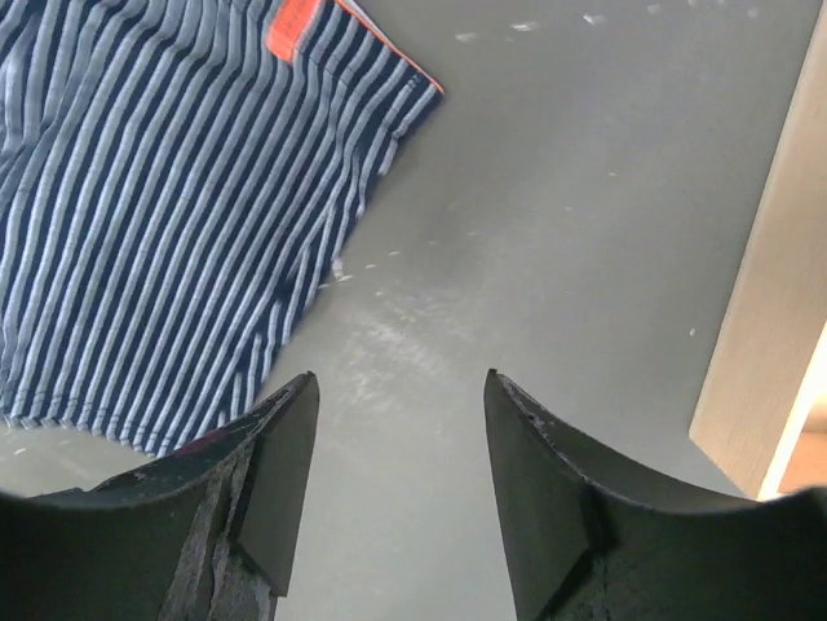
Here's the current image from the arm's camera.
If you swept your gaze across the photo from one side edge to the other, which edge, right or left, should you start from to reach the small orange-red tag at (286, 29) as early as possible?
=> Left
If the gripper moved left, as seen from its wrist camera, would that carry it toward the small orange-red tag at (286, 29)?
=> Yes
